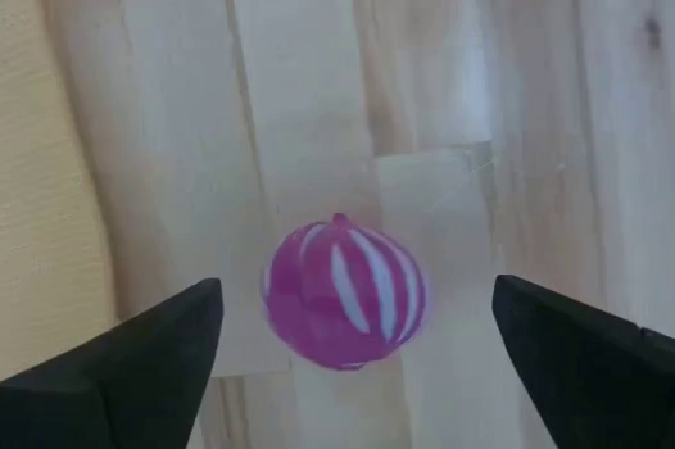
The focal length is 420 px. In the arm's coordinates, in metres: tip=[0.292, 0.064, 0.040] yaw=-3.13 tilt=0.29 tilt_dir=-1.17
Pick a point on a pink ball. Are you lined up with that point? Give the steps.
Pink ball: pixel (345, 290)
Going straight down, the gripper lands at: (361, 285)
Error right in the picture ≈ -0.004 m
Error up in the picture ≈ -0.002 m
Picture right, in the arm's axes = (cos(yaw), sin(yaw)) = (cos(-3.13), sin(-3.13)) = (-1.000, -0.012)
Picture up, in the arm's axes = (-sin(yaw), cos(yaw)) = (0.012, -1.000)
Move = error right × picture right + error up × picture up = -0.004 × (-1.000, -0.012) + (-0.002) × (0.012, -1.000) = (0.004, 0.002) m
Target = tip + move = (0.292, 0.064) + (0.004, 0.002) = (0.296, 0.066) m
Length of the move = √(0.004² + 0.002²) = 0.004 m
Lined up (within 0.02 m)? 0.004 < 0.02, so yes
